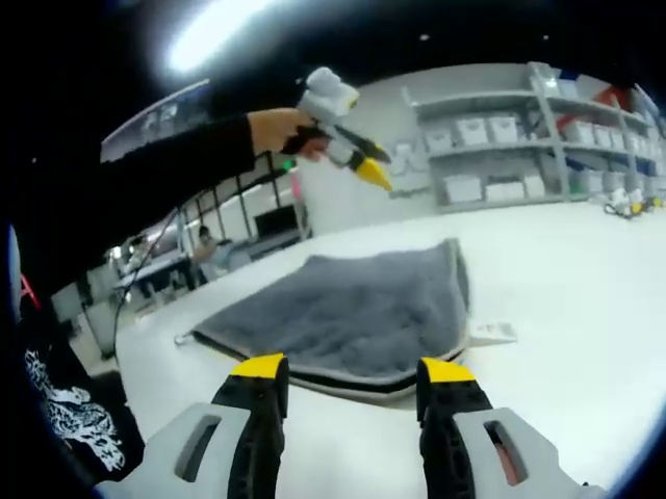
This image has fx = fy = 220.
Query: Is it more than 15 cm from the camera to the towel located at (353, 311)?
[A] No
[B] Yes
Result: [B] Yes
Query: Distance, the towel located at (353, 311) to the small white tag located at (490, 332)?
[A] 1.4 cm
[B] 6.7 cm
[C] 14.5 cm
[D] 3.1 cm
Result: [C] 14.5 cm
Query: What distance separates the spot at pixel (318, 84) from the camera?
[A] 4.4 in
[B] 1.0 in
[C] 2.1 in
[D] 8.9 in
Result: [D] 8.9 in
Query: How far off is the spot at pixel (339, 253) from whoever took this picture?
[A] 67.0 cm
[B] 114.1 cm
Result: [A] 67.0 cm
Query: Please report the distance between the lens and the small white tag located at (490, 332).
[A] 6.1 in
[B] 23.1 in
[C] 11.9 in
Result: [A] 6.1 in
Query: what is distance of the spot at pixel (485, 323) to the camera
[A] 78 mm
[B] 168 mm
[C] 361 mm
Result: [B] 168 mm
